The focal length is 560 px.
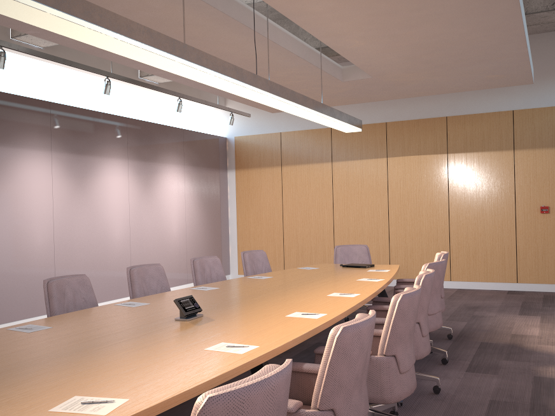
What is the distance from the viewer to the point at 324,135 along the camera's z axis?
36.1ft

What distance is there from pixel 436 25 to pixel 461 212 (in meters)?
5.34

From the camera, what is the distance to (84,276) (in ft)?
15.7

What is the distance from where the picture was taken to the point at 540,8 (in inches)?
269

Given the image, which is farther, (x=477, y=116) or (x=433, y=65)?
(x=477, y=116)

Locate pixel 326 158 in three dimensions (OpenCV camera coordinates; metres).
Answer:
(0.95, -0.96, 10.99)

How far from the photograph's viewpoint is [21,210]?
7.33m

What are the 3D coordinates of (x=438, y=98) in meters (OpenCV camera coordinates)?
(2.86, -1.95, 10.05)

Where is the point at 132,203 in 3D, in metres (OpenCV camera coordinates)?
(-2.38, -0.07, 9.26)

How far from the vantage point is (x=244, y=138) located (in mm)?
11796

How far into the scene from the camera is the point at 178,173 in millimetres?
10416

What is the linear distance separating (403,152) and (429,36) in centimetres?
496

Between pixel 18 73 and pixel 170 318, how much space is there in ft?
18.2

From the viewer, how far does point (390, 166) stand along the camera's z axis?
1043cm

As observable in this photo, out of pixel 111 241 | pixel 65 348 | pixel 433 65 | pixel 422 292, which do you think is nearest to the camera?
pixel 65 348

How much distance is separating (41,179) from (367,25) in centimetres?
490

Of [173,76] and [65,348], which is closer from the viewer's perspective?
[65,348]

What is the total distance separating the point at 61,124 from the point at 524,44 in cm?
601

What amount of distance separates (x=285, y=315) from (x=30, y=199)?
506 centimetres

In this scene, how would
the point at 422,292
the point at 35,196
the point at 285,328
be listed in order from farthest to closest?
the point at 35,196 → the point at 422,292 → the point at 285,328

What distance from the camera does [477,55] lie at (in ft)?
20.4

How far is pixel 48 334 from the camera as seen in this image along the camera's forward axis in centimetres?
333

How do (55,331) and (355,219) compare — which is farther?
(355,219)
